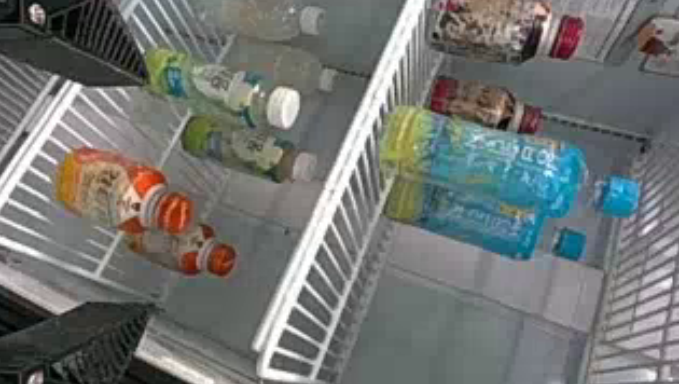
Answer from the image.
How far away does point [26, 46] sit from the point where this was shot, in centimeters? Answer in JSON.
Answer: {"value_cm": 12.3}
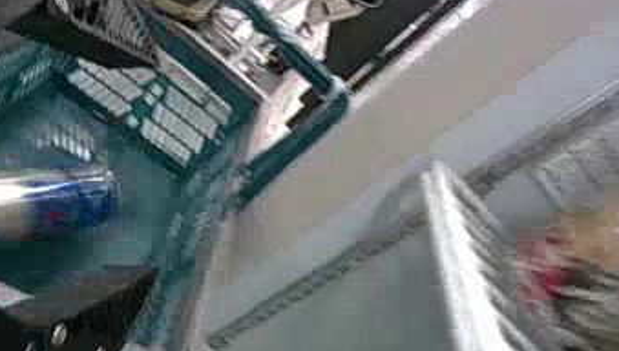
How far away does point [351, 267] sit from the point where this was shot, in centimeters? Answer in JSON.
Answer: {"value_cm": 31.2}
